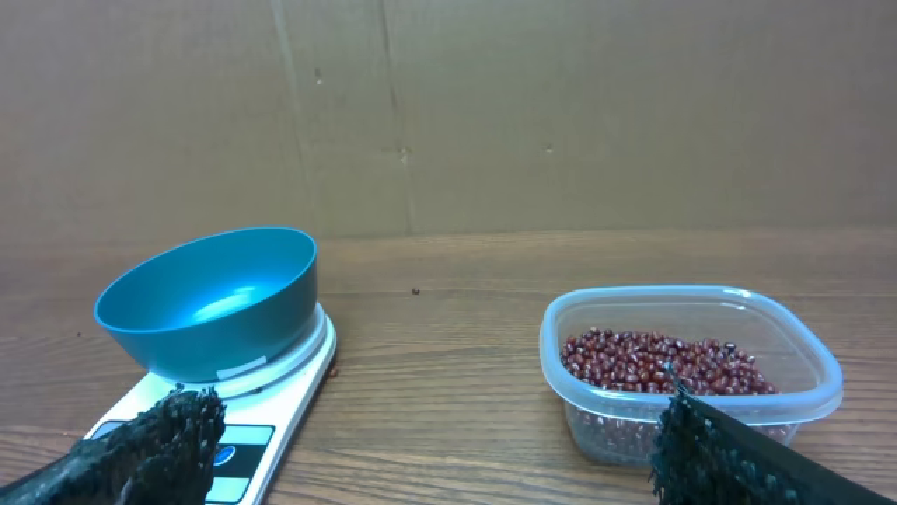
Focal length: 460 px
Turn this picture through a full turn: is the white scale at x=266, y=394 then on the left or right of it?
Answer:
left
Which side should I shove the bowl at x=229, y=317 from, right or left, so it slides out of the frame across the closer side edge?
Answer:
right
